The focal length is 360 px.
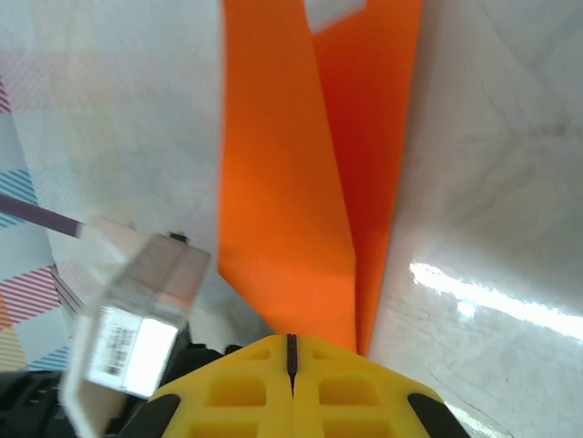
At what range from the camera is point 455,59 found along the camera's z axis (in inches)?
3.72

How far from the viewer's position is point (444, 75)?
97 mm

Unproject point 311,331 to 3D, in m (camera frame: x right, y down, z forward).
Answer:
(0.009, 0.041, 0.131)

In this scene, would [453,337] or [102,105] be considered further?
[102,105]

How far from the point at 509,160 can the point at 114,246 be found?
0.408 ft

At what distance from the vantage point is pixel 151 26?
19.1cm

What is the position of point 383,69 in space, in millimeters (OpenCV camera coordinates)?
(29, -46, 108)

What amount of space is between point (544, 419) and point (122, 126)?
0.273m

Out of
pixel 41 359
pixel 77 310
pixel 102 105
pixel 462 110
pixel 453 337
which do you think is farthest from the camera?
pixel 41 359

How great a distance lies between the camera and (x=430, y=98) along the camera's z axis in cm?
10.2

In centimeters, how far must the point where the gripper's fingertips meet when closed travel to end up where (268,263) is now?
3.3

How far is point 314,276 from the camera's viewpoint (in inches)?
4.69

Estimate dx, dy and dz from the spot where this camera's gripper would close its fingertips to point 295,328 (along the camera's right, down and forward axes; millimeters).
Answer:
(2, 4, 37)

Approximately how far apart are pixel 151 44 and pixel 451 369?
8.31 inches

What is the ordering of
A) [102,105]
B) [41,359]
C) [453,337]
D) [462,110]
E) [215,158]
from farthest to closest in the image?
[41,359] → [102,105] → [215,158] → [453,337] → [462,110]

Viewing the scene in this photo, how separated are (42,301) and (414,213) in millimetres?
727

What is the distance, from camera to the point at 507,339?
4.15 inches

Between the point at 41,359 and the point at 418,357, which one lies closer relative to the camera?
the point at 418,357

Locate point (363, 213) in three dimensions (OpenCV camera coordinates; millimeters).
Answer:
(27, -2, 128)

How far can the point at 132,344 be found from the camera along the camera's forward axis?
0.110 meters

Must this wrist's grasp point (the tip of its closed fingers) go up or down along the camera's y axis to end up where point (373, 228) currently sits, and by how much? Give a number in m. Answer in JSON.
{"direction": "up", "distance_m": 0.032}

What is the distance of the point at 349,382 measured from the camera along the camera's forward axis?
71 millimetres

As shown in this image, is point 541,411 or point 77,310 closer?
point 541,411

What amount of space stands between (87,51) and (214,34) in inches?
6.13

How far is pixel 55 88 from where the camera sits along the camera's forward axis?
13.18 inches

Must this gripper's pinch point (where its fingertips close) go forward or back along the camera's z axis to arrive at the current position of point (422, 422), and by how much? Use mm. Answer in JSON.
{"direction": "back", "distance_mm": 38}
